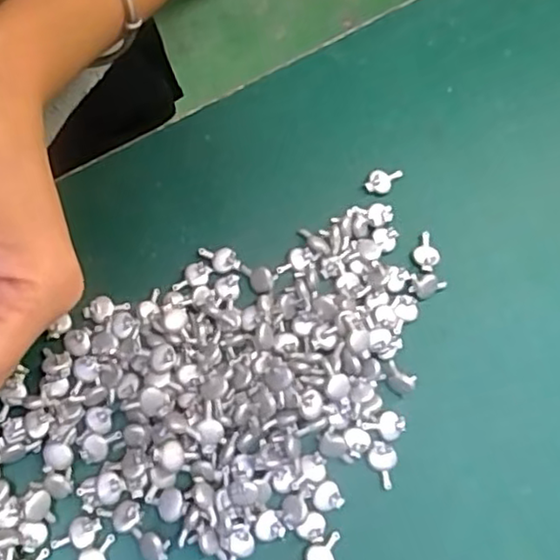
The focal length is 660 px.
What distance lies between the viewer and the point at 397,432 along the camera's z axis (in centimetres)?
27.2

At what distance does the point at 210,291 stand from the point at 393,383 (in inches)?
3.20

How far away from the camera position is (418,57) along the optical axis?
0.334m

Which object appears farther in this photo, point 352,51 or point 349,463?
point 352,51

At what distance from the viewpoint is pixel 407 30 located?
0.339 m

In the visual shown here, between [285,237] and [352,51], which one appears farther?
[352,51]

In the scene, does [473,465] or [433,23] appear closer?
[473,465]

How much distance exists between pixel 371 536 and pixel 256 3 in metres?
1.135

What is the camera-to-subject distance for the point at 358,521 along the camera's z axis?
0.263 metres

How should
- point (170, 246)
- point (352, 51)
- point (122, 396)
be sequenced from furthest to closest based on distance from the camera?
1. point (352, 51)
2. point (170, 246)
3. point (122, 396)

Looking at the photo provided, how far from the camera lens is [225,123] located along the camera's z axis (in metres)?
0.302

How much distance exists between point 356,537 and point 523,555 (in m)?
0.063

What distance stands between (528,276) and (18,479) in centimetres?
22.5

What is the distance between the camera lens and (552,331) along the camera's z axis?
0.984ft

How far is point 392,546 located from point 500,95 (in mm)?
214

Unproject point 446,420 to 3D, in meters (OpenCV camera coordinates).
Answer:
(0.065, 0.054, 0.280)

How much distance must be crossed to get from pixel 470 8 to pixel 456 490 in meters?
0.236

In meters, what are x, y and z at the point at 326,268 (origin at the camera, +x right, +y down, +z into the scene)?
(0.019, -0.006, 0.286)

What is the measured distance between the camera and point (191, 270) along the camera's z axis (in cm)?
27.5

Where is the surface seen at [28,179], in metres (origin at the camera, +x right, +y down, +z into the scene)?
(-0.076, -0.030, 0.188)

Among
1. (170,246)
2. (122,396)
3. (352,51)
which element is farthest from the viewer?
(352,51)

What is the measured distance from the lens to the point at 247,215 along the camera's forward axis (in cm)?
29.2

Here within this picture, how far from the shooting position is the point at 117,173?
286 millimetres
